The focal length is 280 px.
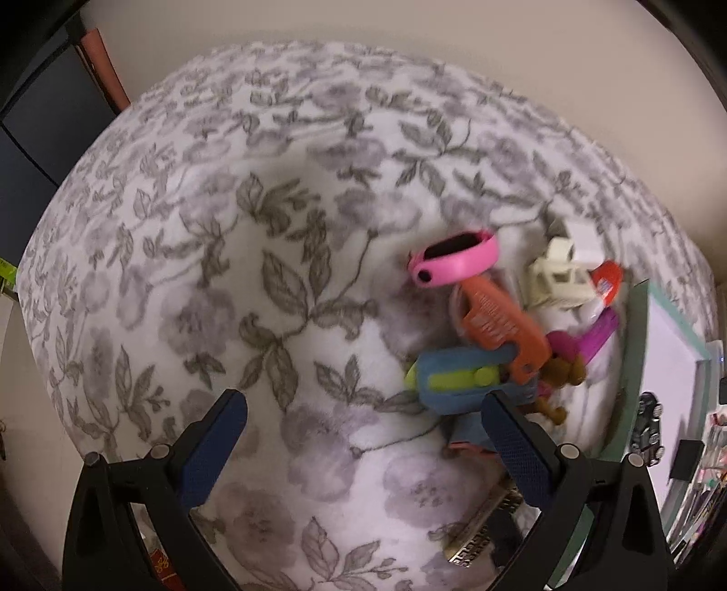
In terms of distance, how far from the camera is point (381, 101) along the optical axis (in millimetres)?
251

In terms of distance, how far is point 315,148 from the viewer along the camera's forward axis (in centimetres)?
22.8

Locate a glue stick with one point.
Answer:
(606, 283)

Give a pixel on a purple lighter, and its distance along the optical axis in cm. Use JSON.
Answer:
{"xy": [599, 332], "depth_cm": 16.9}

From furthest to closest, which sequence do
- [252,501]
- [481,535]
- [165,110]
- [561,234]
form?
[165,110] > [561,234] > [252,501] > [481,535]

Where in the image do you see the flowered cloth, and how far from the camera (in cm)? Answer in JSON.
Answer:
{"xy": [226, 295], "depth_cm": 18.8}

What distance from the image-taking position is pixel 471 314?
148mm

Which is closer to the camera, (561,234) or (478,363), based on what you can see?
(478,363)

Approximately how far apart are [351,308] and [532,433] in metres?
0.135

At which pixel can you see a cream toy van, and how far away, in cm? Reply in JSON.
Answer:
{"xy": [563, 277], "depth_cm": 16.6}

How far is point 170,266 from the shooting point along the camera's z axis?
19.5 cm

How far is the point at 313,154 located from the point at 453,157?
13.1 centimetres

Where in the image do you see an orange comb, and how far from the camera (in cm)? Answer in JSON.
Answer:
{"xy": [500, 327], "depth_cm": 14.0}

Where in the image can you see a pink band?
[455, 264]

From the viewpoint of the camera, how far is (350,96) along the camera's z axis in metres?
0.255

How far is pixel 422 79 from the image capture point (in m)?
0.270

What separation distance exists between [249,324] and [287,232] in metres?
0.075

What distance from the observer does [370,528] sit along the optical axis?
144mm

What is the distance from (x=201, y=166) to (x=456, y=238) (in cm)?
25.8

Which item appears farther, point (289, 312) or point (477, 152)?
point (477, 152)

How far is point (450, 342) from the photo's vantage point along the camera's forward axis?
17.8 centimetres

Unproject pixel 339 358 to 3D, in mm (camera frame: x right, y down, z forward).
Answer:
(-14, 30, 176)

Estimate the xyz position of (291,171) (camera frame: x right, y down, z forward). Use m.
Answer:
(-0.063, -0.125, 0.220)
